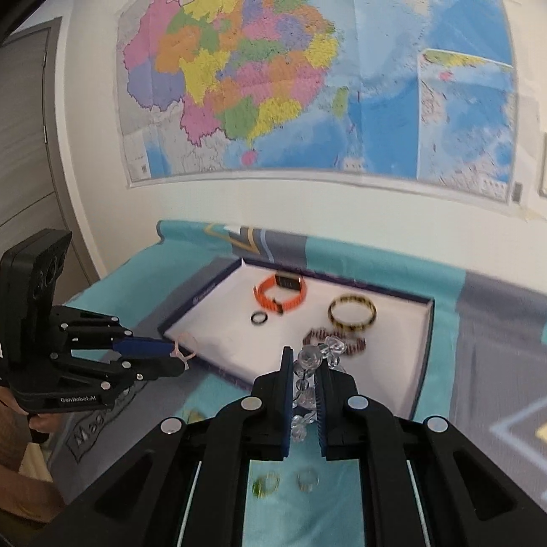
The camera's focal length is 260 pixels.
Operator: Is the map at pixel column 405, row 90 located up or down from the orange smartwatch, as seen in the picture?
(A) up
(B) down
Robot: A
Operator: If the map were picked up and set down at the orange smartwatch, which way would it have moved across the image: left or right?
(A) left
(B) right
Robot: A
Operator: is the orange smartwatch more than 0.1 m across
(A) No
(B) Yes
Robot: A
